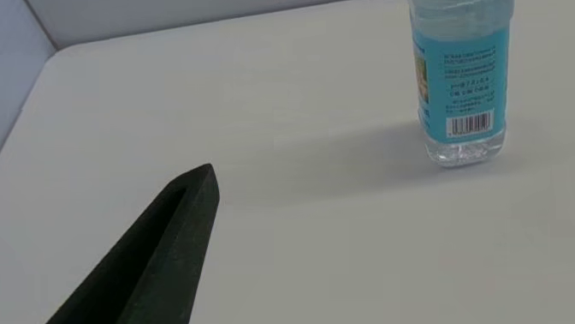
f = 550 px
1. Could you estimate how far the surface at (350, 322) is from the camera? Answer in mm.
315 mm
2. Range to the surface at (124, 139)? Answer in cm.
48.5 cm
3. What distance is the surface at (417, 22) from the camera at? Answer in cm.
30.9 cm
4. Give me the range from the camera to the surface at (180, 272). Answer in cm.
10.1 cm
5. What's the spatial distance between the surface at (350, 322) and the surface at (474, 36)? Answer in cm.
17.8 cm
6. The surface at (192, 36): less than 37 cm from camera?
No
